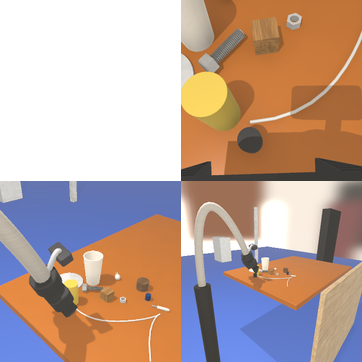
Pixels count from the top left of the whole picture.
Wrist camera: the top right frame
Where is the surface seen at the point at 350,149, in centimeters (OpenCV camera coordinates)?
(8.5, 6.5, 20.5)

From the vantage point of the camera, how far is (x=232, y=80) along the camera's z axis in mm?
235

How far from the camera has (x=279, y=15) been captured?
276mm

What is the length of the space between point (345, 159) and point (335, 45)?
0.147m

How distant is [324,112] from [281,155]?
0.238 feet

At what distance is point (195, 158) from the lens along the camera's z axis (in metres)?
0.197

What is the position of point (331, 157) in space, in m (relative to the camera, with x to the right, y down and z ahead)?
(0.065, 0.073, 0.201)

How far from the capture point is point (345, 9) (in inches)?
10.96

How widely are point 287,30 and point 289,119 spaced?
0.132m

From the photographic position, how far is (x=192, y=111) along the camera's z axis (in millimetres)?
142

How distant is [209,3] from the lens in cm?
28.8

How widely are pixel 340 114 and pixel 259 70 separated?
0.113 meters

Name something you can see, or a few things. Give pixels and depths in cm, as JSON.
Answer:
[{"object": "block", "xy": [265, 35], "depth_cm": 22.3}, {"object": "bolt", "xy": [220, 52], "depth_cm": 23.1}, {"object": "nut", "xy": [295, 18], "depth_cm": 26.8}, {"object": "cylinder", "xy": [210, 101], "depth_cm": 14.5}, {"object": "cap", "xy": [250, 140], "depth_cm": 18.1}]

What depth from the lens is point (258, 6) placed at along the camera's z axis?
0.283m

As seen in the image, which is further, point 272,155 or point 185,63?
point 185,63

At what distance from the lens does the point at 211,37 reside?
24.9 cm
